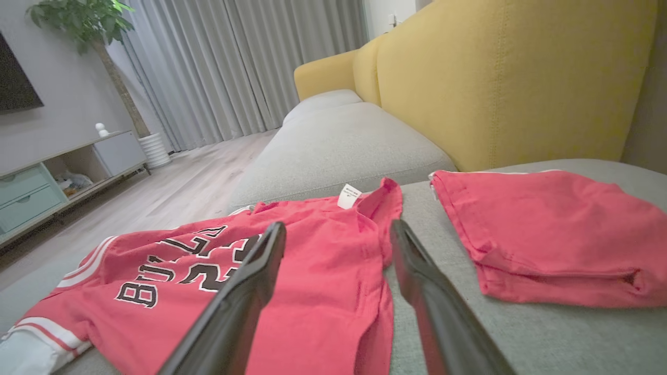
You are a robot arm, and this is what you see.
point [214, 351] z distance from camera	6 cm.
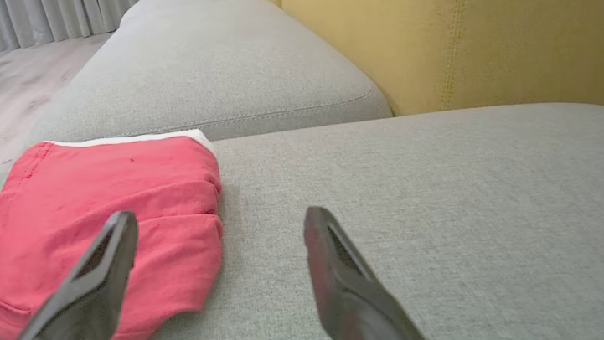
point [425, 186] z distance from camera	31 cm.
